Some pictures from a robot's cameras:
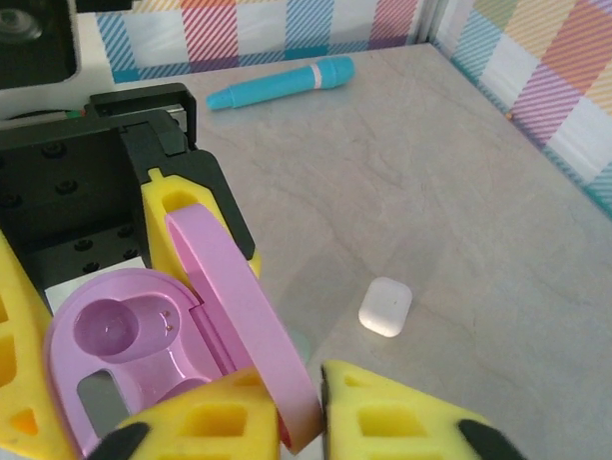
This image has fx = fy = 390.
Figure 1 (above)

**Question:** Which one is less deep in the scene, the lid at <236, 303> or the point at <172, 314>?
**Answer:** lid at <236, 303>

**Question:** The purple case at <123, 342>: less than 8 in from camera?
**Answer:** Yes

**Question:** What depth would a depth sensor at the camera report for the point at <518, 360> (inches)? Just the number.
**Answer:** 15.2

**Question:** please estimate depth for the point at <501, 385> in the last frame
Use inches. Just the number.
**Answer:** 14.5

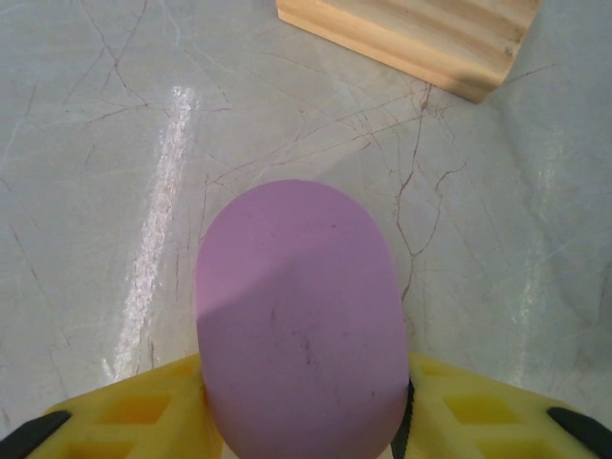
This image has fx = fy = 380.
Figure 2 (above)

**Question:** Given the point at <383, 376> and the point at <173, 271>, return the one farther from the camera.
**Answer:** point at <173, 271>

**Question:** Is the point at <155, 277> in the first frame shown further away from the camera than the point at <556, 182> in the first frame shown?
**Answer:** No

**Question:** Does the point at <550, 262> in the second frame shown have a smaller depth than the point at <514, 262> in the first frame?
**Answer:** Yes

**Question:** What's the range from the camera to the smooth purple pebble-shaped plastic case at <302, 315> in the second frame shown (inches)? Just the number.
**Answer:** 2.8

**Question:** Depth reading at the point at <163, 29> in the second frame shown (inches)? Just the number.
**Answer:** 4.1

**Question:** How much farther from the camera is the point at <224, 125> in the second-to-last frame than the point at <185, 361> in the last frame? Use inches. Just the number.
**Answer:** 18.7

